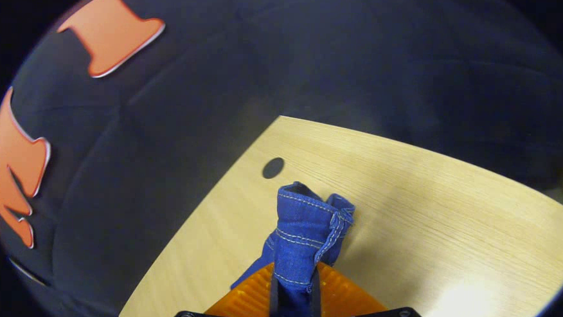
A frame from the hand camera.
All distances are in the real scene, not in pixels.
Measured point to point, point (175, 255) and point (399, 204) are 18.7 inches apart.
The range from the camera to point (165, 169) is 14.2 inches.
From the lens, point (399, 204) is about 8.2 inches away.
